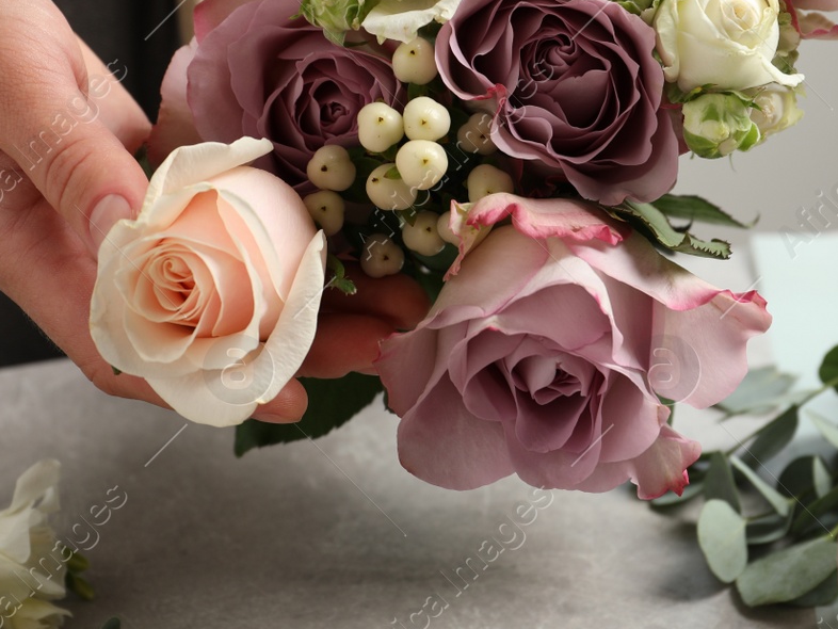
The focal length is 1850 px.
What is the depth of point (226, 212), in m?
0.44
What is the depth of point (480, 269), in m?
0.47
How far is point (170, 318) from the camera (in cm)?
43.8
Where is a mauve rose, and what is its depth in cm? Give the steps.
Position in the image: (563, 355)
Edge pixels: (386, 385), (768, 321)
Size in pixels = √((768 - 386)² + (385 - 321)²) = 387 px
Actual size ≈ 9.9 cm
Distance from the camera = focal length × actual size / size in pixels = 1850 × 9.9 / 387 = 47.3 cm
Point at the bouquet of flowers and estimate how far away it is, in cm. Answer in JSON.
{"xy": [520, 99], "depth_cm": 47.9}
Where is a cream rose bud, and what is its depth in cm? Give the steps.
Position in the image: (210, 285)
Edge pixels: (190, 418), (235, 142)
Size in pixels = √((235 - 190)² + (418 - 142)²) = 280 px
Actual size ≈ 6.7 cm
Distance from the camera = focal length × actual size / size in pixels = 1850 × 6.7 / 280 = 44.3 cm
